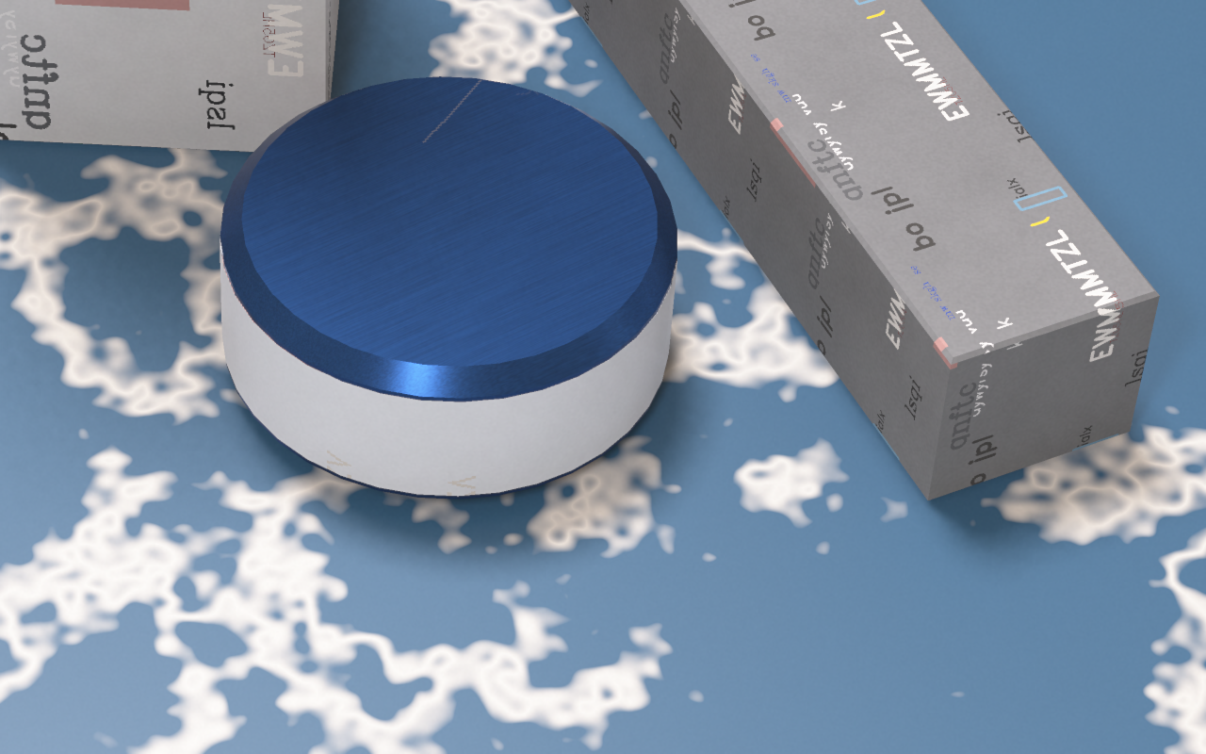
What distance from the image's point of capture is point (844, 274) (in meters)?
0.73

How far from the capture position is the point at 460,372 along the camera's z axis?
0.70 meters

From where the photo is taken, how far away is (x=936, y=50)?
76.2 cm

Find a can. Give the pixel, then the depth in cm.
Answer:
(447,286), 71.4 cm

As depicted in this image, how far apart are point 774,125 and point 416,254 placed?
76 mm

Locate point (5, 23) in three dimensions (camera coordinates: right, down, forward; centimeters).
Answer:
(-11.6, -6.9, 76.2)

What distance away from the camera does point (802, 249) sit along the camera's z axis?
2.460 feet

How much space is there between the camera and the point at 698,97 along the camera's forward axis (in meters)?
0.77

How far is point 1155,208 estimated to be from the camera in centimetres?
79.0

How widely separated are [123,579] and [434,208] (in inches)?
3.52

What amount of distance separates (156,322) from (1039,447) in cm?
17.0

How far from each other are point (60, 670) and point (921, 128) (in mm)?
192

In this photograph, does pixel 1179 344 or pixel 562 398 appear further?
pixel 1179 344

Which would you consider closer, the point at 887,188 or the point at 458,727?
the point at 458,727

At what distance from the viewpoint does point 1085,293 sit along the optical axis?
0.72 meters

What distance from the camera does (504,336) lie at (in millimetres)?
707

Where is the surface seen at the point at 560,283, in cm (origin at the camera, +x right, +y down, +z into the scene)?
(-0.8, -1.7, 71.7)
